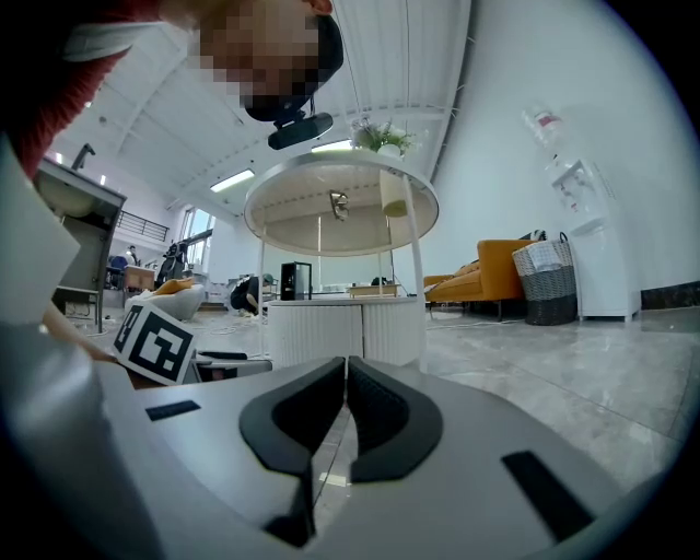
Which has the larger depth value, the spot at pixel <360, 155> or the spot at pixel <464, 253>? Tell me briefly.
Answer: The spot at pixel <464, 253>.
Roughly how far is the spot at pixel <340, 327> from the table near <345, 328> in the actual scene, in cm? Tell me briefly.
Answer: Estimated: 0.8 cm.
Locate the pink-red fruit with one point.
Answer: I can't see the pink-red fruit here.
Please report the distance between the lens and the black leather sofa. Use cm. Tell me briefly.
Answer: I don't see the black leather sofa anywhere in the frame.
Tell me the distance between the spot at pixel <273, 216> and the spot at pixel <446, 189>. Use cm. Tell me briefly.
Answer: 314.0 cm or so.
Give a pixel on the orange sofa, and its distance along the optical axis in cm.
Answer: <481, 287>, 92.8 cm
